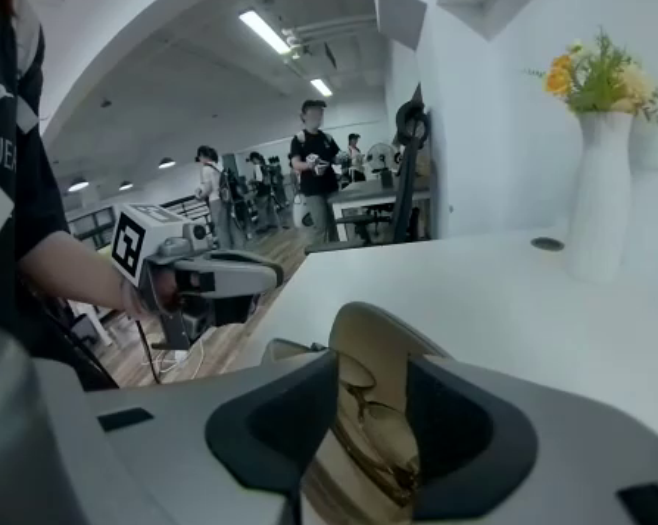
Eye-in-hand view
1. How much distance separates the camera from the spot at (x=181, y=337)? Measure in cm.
Around 23.5 cm
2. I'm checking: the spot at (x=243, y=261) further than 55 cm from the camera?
No
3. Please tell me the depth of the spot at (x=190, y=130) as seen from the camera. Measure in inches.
Around 151.9 in
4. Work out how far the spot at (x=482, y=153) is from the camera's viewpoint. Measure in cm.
Around 57.4 cm
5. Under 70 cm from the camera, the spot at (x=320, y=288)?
Yes
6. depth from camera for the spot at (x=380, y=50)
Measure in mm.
Around 2840 mm
